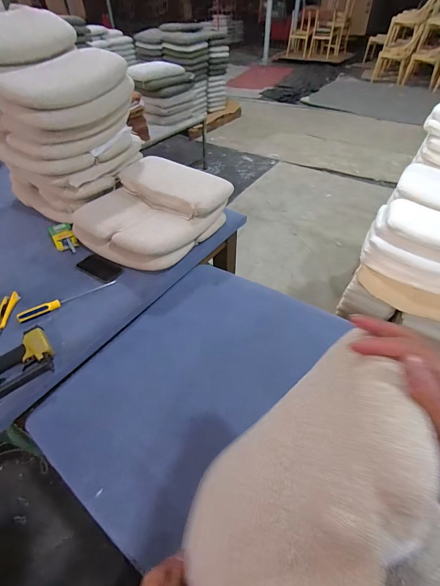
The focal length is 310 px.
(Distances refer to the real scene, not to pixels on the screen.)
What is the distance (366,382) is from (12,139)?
1.262 meters

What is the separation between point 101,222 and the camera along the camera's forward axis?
1.040 m

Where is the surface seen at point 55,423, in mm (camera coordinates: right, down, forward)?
(-397, 315, 741)

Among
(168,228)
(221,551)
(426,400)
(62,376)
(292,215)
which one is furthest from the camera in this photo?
(292,215)

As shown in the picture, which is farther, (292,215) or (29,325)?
(292,215)

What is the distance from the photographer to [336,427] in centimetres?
26.1

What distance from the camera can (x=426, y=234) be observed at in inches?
41.26

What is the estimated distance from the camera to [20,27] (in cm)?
97.0

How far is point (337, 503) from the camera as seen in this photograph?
0.717 feet

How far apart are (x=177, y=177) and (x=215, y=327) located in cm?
57.5

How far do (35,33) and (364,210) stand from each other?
2.348 m

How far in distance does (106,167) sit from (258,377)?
95.4 centimetres

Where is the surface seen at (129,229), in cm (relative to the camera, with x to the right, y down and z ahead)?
(-29.8, -20.9, 101.0)

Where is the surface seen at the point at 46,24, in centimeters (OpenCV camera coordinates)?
(-57.0, -88.2, 100.6)

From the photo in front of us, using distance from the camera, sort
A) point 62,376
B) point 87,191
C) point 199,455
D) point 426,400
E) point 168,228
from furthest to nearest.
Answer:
1. point 87,191
2. point 168,228
3. point 62,376
4. point 199,455
5. point 426,400

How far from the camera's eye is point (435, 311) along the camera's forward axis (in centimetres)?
112.3

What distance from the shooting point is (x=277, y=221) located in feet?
8.520

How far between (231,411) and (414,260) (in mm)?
859

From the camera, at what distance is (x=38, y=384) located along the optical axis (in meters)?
0.770

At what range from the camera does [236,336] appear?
0.900 meters

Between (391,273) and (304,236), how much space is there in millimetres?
1410

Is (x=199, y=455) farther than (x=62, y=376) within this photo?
No

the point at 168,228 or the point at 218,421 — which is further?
the point at 168,228
